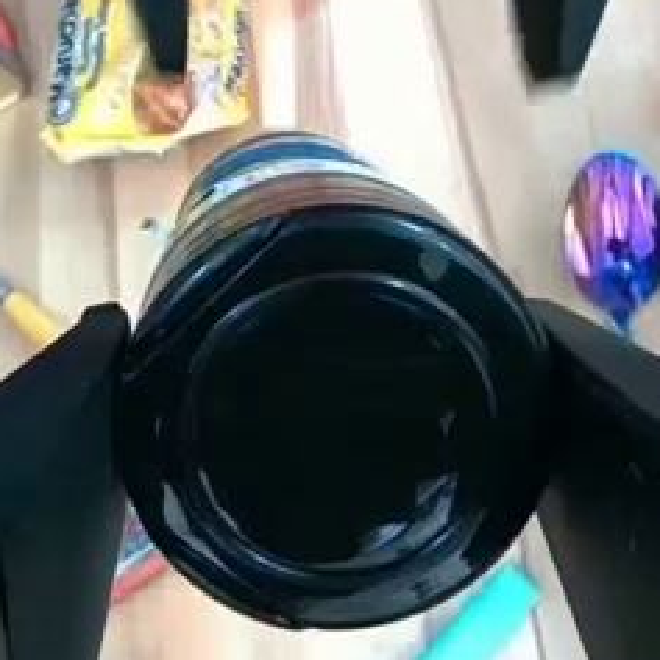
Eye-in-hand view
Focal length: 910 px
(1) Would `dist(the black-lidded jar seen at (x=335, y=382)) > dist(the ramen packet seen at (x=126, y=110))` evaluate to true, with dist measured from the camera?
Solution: no
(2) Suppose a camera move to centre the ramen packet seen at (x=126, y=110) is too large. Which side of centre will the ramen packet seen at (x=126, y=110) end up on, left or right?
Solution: right
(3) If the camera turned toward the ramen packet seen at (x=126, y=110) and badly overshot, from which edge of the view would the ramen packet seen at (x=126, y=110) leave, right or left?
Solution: right
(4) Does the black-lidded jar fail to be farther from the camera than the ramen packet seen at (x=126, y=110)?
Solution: yes
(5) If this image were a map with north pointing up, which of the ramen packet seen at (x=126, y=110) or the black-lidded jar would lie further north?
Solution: the ramen packet
